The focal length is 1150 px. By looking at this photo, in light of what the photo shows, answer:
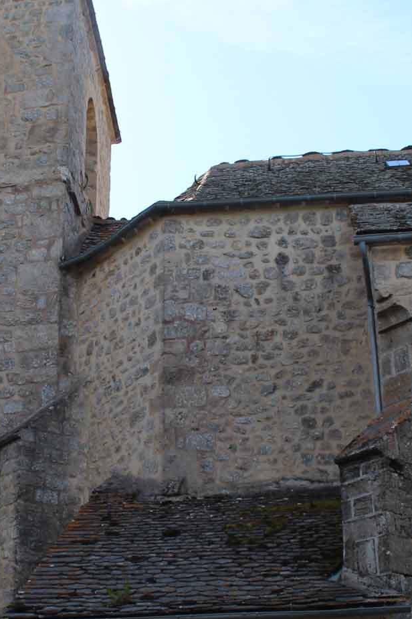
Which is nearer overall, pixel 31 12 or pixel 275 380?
pixel 275 380

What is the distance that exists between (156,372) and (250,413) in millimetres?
1066

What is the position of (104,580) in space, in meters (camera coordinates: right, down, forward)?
(-0.83, 2.20, 9.22)

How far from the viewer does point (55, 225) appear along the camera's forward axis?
46.0 feet

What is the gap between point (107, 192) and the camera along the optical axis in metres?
17.6

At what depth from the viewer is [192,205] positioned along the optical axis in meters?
12.6

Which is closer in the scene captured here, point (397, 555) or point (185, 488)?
point (397, 555)

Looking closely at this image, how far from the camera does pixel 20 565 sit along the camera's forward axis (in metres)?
11.6

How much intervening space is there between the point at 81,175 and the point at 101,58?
2719 millimetres

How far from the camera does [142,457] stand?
38.5 feet

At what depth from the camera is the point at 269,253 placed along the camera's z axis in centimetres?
1248

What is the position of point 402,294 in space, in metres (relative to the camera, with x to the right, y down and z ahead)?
(1.72, -0.13, 10.13)

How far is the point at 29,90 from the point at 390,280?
677 centimetres

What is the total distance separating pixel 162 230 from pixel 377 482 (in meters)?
4.71

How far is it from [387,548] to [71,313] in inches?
240

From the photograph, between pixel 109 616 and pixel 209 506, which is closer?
pixel 109 616

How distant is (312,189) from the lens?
1314cm

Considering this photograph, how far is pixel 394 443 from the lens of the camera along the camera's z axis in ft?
29.9

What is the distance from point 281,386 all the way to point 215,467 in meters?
1.09

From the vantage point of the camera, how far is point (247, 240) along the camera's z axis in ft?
41.2

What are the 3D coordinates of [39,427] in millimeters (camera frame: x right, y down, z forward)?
(-1815, 1277, 12360)

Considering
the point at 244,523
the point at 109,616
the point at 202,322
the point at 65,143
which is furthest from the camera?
the point at 65,143

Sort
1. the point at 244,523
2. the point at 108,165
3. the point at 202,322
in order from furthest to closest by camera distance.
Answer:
the point at 108,165 → the point at 202,322 → the point at 244,523
